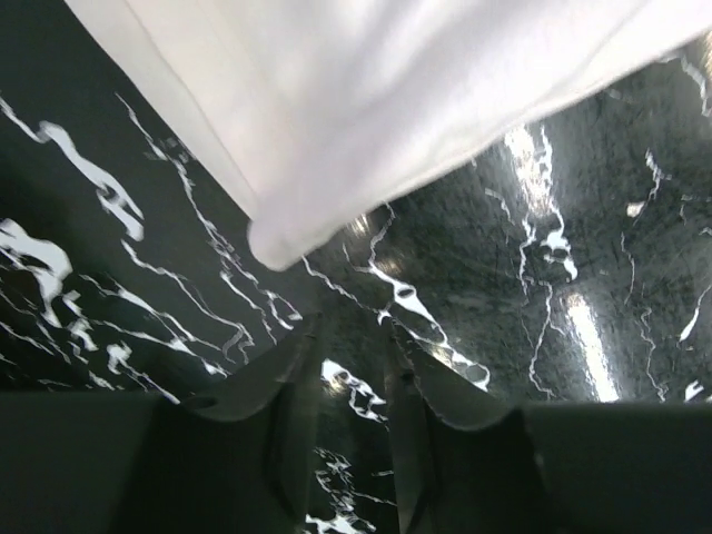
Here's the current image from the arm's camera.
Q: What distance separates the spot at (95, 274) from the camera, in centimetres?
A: 19.6 cm
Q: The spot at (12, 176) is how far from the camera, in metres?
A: 0.172 m
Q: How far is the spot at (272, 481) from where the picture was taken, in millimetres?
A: 71 mm
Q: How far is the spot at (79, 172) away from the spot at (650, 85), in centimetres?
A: 21.3 cm
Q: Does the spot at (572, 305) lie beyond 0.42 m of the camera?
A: no
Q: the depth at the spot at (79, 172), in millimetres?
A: 170 mm
